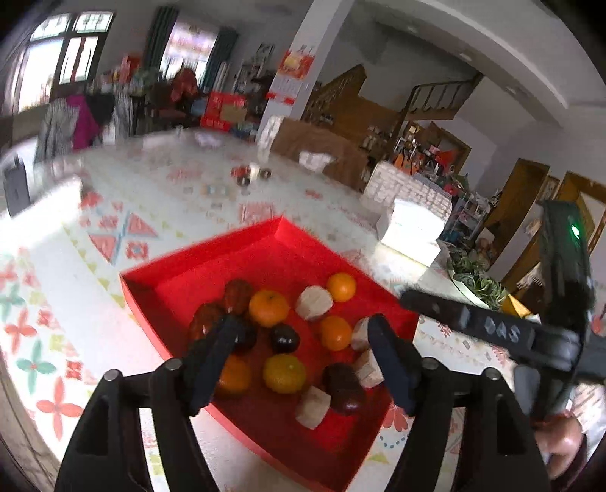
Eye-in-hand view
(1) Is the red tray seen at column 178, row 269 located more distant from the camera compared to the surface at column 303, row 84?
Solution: no
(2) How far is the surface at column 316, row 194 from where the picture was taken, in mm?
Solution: 558 mm
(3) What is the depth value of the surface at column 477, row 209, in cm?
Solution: 306.7 cm
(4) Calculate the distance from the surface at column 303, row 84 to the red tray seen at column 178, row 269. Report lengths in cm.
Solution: 262.8 cm
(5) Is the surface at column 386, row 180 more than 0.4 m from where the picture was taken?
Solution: yes
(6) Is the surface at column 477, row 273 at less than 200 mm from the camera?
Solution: no
